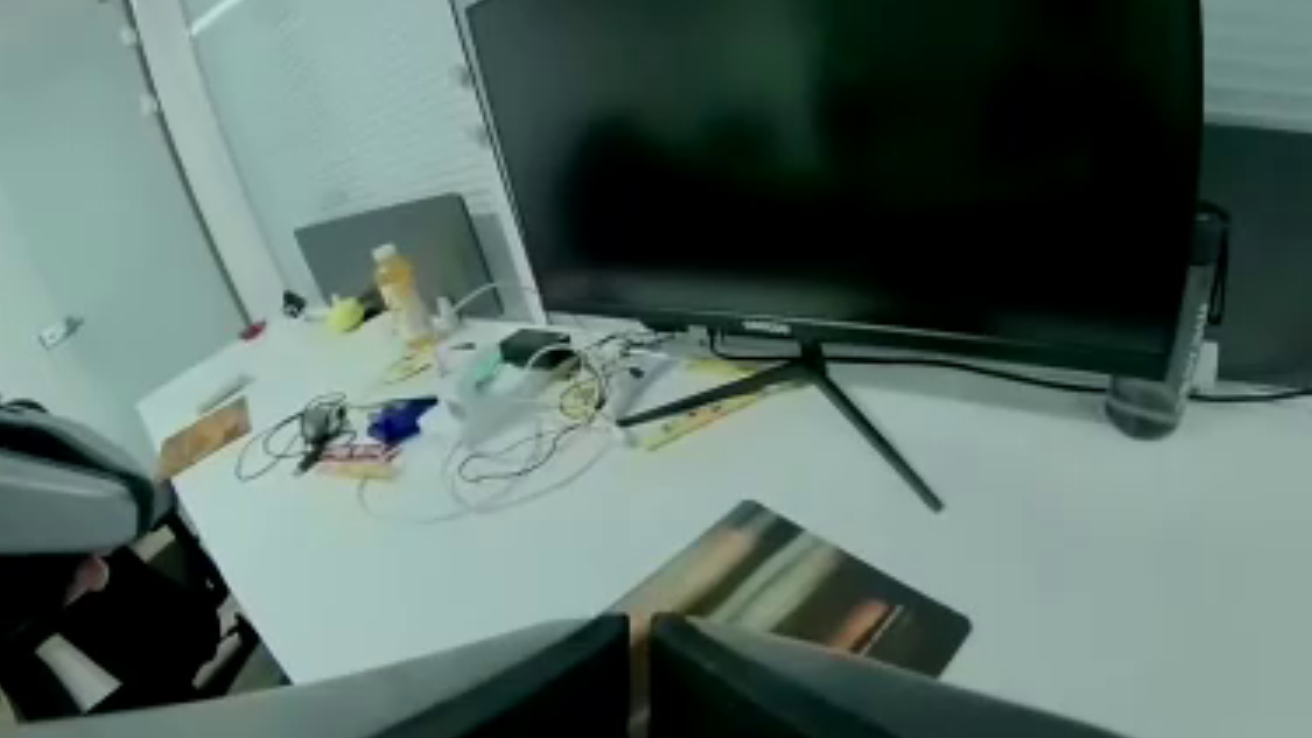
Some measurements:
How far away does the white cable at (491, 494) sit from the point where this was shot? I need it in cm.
52.0 cm

